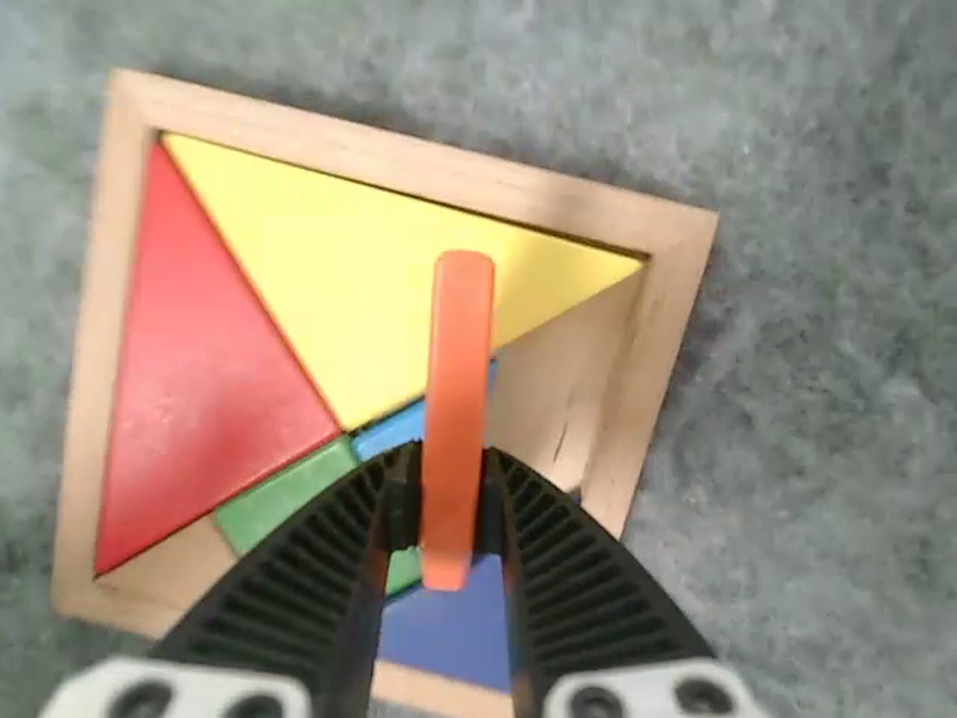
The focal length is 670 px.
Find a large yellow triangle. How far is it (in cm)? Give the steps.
Position in the image: (374, 240)
Opposite edges: (342, 427), (403, 196)
Size in pixels = sqrt((403 - 342)^2 + (427 - 196)^2) = 239 px
Actual size: about 5.1 cm
Depth = focal length * actual size / size in pixels = 670 * 5.1 / 239 = 14.3 cm
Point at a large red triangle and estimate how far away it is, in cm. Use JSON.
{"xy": [195, 389], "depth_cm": 14.9}
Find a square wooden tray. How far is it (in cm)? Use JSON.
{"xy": [658, 359], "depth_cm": 13.7}
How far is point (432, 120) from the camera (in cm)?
14.2
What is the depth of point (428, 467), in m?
0.116
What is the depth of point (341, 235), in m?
0.138
